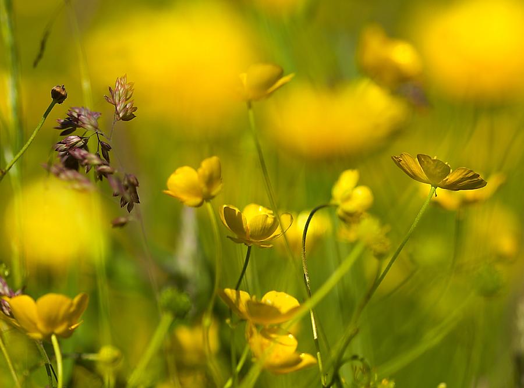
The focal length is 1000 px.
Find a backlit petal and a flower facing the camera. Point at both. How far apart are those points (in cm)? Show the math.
Backlit petal: at (410, 167), depth ≈ 24.2 cm
Flower facing the camera: at (438, 172), depth ≈ 24.0 cm
Gap across the image ≈ 0.7 cm
Depth gap = 24.2 - 24.0 = 0.2 cm
Straight-line distance = sqrt(gap across the image^2 + depth gap^2) = sqrt(0.7^2 + 0.2^2) = 0.7 cm
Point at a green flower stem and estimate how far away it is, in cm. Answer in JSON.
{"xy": [375, 285], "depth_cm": 24.6}
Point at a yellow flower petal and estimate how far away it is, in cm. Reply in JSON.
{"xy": [272, 308], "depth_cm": 23.4}
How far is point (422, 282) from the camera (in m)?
0.35
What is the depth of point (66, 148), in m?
0.23
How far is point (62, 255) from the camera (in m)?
0.37
